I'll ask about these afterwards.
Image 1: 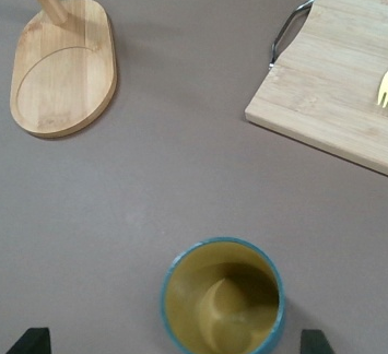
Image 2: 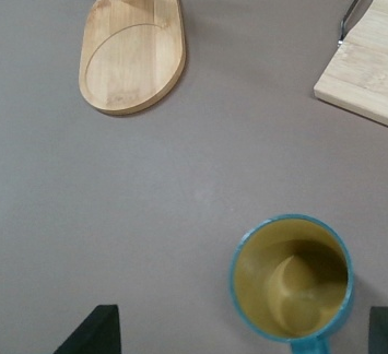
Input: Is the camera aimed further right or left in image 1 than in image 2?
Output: right
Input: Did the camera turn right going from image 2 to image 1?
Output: yes
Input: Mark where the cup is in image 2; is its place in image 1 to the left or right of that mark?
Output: left
